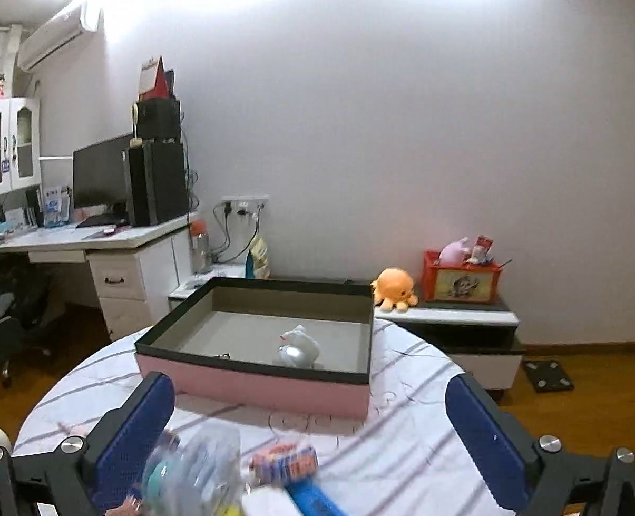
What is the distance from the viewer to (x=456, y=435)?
10.55 inches

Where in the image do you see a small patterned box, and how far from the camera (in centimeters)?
(284, 460), 21.6 centimeters

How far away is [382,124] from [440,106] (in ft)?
0.917

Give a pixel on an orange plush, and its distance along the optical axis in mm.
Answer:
(393, 286), 1220 mm

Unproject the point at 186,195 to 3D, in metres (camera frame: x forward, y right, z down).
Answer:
(1.487, -0.636, -0.313)

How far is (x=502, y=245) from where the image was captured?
4.521ft

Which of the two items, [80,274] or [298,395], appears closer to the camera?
[298,395]

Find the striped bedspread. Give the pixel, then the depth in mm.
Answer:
(420,450), 255 mm

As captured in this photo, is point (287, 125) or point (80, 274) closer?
point (287, 125)

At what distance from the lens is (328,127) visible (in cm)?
136.7

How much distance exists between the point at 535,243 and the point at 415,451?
149.0cm

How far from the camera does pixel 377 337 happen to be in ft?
1.512

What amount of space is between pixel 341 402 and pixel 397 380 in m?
0.095

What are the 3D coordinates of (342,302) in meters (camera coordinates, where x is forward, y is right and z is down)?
(0.513, 0.040, 0.070)

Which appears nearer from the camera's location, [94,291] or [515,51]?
[515,51]

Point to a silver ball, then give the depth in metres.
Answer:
[294, 353], 0.351 metres

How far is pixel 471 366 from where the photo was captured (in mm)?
1145

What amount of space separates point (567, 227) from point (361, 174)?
1.093 meters

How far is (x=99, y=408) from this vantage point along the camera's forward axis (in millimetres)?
289

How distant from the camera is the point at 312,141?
139.4 centimetres

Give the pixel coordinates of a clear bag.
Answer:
(192, 471)

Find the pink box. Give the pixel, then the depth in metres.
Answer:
[261, 392], 0.316 metres

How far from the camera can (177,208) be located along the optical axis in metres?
1.419
